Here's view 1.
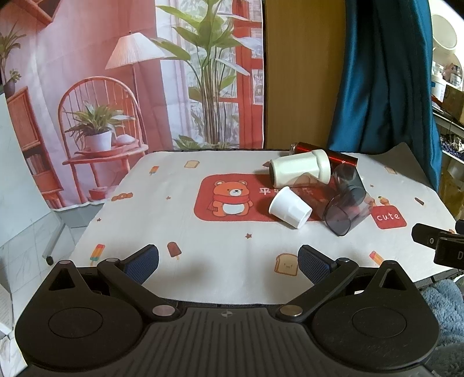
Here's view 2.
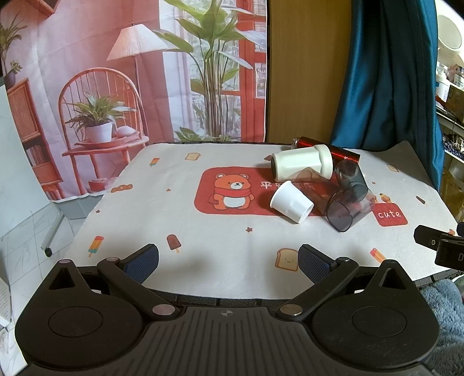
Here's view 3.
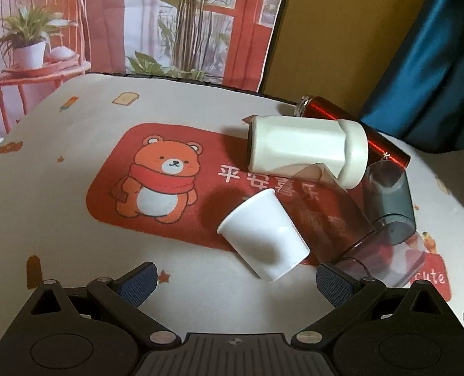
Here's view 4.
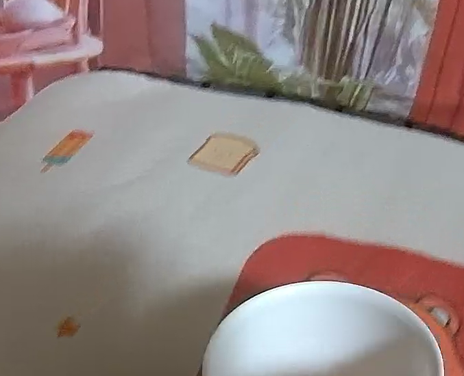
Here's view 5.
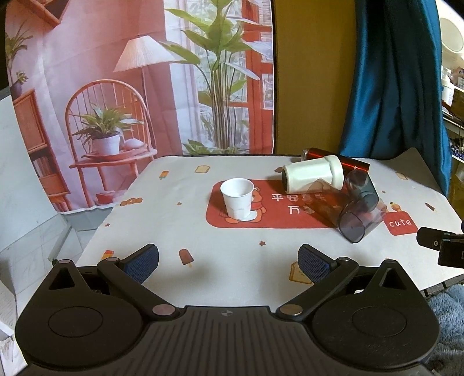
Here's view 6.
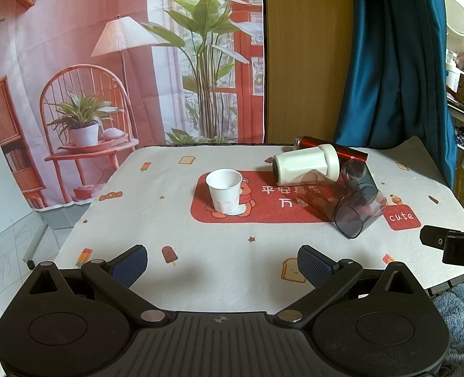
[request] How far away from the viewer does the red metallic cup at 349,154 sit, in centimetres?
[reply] 51.4
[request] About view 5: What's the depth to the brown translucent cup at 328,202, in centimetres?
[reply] 39.4
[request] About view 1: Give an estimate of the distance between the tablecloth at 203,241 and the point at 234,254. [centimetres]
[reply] 6.5
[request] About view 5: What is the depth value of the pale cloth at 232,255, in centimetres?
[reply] 36.5
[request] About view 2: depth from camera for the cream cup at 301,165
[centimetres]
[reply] 45.5
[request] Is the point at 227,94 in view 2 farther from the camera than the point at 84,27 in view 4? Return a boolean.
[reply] True
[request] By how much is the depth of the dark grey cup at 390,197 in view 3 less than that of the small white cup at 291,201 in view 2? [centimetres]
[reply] 13.6
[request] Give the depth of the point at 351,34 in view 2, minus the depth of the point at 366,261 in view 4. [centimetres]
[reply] 14.0
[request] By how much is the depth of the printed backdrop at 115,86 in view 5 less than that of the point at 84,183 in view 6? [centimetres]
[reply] 21.4
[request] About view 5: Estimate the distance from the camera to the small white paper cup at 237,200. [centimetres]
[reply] 40.4
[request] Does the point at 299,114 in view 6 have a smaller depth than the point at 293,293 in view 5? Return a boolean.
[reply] False
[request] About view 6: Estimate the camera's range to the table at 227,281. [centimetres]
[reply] 31.9
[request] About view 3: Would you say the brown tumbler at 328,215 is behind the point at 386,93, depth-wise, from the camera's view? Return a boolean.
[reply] False
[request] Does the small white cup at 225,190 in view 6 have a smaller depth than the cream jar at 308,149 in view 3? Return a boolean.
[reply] False
